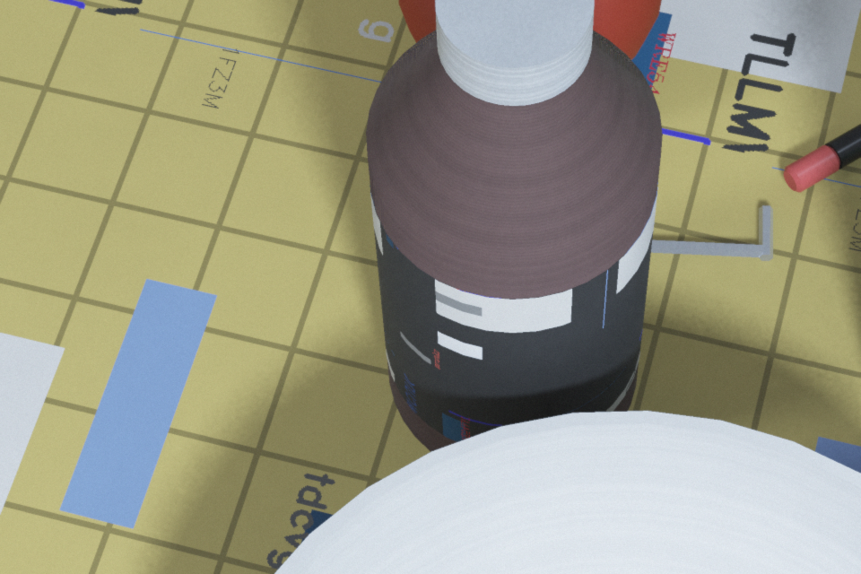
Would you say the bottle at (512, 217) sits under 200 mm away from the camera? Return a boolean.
false
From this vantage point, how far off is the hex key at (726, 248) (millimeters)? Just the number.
599
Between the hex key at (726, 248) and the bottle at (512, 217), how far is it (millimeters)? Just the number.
137
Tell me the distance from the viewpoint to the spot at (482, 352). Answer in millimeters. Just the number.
517
